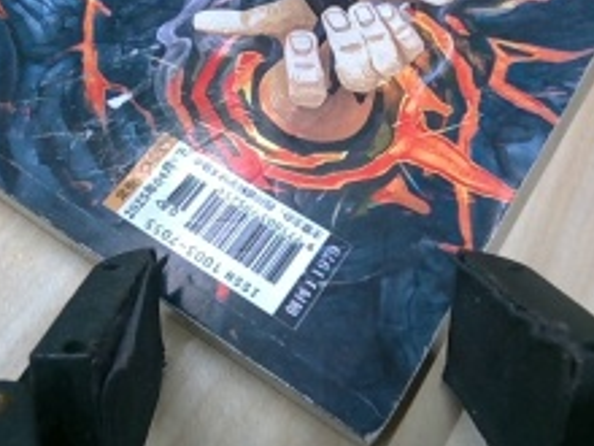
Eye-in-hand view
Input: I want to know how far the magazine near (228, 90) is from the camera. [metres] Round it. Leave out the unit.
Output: 0.12
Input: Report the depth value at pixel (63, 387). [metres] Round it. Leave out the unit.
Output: 0.06
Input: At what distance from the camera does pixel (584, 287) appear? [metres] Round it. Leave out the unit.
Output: 0.12
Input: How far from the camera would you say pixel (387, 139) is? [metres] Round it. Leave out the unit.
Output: 0.11
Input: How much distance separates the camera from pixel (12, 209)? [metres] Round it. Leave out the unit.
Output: 0.12
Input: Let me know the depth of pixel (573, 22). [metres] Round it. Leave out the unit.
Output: 0.14
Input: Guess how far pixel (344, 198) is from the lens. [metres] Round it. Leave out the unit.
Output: 0.10
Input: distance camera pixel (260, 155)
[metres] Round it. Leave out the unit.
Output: 0.11
